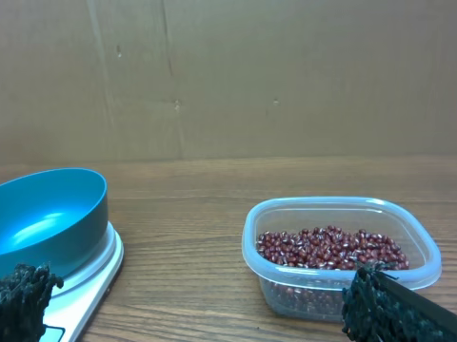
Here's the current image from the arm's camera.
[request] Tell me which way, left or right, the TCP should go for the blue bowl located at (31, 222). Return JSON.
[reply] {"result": "left"}
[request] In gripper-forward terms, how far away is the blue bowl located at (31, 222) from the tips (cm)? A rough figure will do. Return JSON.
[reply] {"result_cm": 26}
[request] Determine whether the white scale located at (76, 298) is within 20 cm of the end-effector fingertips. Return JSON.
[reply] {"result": false}
